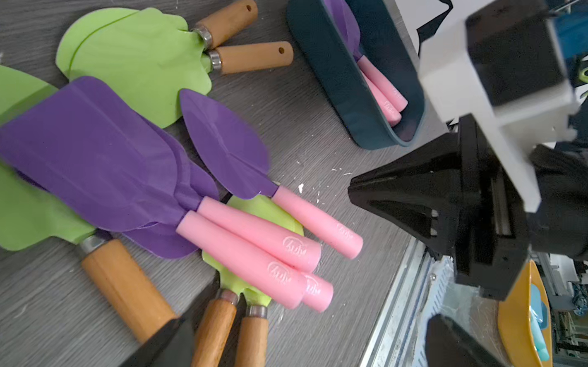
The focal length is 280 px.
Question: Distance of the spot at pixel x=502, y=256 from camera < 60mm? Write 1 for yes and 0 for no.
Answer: 0

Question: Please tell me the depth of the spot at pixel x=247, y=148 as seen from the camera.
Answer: 25.1cm

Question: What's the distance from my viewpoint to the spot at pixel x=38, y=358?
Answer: 15.6cm

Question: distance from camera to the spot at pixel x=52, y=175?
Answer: 15.1cm

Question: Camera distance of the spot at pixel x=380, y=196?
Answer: 18.5cm

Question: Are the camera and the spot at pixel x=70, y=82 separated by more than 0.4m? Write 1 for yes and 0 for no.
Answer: 0

